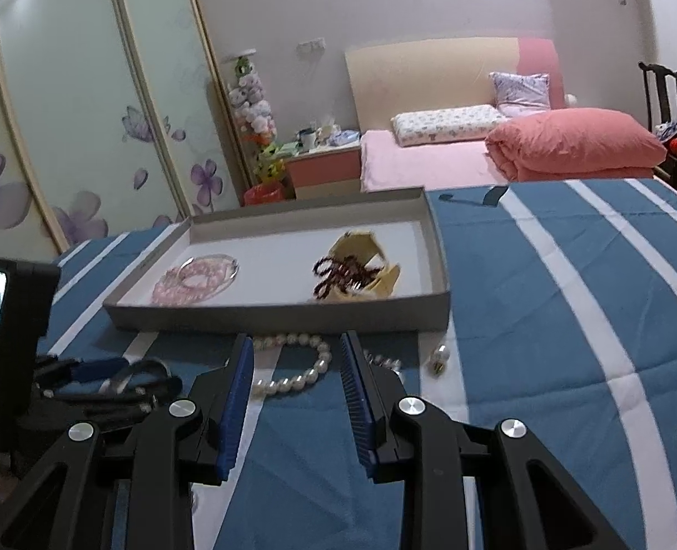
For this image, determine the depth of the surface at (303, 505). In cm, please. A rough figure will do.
15 centimetres
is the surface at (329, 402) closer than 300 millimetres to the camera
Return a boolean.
true
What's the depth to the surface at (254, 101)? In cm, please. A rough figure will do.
192 centimetres
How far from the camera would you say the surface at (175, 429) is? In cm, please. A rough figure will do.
7 centimetres
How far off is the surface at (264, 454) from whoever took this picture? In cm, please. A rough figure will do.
18 centimetres
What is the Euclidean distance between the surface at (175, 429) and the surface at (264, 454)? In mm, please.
136 millimetres
